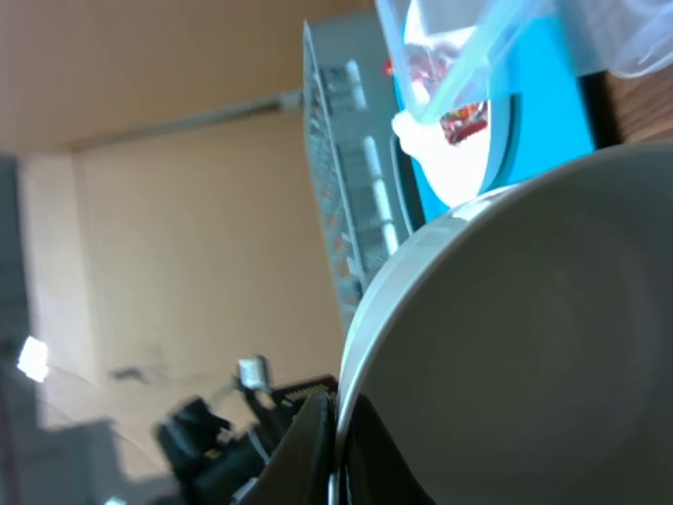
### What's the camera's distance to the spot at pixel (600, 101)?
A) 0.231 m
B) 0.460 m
A)

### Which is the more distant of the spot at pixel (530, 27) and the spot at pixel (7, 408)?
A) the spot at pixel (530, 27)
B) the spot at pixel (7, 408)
B)

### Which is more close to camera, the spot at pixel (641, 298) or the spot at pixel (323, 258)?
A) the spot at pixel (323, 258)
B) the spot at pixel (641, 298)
B)

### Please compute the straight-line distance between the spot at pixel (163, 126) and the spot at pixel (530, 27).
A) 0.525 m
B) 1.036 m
B)

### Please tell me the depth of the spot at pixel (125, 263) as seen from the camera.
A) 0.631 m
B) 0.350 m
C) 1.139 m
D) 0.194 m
C)

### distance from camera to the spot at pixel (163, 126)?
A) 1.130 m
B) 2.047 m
A)

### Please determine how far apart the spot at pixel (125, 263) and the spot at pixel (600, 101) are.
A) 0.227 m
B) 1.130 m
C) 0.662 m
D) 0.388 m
B)

